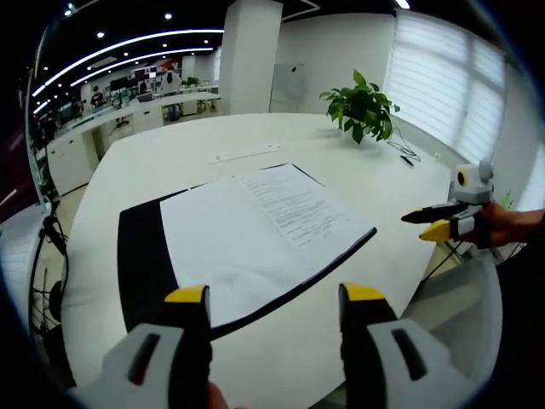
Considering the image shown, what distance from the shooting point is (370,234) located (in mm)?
339

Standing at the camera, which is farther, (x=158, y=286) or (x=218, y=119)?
(x=218, y=119)

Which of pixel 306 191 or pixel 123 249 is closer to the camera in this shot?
pixel 123 249

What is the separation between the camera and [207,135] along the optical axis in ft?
2.242

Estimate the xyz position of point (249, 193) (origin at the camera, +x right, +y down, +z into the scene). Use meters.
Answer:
(-0.054, -0.023, 0.390)

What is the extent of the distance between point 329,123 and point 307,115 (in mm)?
217

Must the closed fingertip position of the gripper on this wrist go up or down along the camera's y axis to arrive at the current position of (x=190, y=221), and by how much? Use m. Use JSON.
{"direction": "up", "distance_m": 0.027}

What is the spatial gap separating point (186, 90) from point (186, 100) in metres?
2.627

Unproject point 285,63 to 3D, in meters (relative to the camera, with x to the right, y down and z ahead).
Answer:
(0.222, -2.783, 2.740)

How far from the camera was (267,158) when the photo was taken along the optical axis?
21.64 inches

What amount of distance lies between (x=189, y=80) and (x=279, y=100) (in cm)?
332.4

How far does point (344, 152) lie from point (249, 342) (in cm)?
73.4

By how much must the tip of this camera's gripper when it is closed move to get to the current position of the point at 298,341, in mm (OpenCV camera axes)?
(27, 117, 64)

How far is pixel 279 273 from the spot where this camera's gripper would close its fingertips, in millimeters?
141

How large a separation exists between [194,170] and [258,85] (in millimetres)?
2754

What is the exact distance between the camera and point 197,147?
0.582 meters

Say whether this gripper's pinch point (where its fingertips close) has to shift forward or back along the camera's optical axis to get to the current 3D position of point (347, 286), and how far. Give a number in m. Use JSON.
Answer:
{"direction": "back", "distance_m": 0.019}

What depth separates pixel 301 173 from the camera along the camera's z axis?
19.13 inches

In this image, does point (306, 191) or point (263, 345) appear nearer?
point (263, 345)

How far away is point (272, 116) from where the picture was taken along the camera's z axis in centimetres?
106.3

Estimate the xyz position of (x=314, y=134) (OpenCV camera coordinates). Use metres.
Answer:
(0.202, -0.353, 0.840)

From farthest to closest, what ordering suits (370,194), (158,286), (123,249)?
(370,194), (123,249), (158,286)

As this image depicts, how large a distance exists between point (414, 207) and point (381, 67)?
7.841 feet

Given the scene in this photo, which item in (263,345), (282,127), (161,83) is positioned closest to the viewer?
(263,345)

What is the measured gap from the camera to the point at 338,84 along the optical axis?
219.3 centimetres

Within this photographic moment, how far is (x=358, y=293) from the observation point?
0.086 meters

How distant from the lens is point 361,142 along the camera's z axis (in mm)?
883
